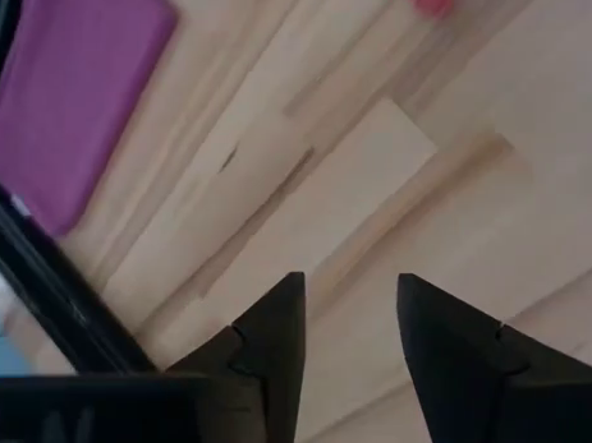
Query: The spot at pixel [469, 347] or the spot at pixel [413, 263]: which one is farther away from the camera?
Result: The spot at pixel [413, 263].
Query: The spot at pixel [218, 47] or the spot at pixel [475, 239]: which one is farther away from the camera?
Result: The spot at pixel [218, 47].
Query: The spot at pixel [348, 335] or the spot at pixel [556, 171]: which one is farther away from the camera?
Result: The spot at pixel [348, 335].
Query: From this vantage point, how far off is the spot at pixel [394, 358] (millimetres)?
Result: 255 millimeters.
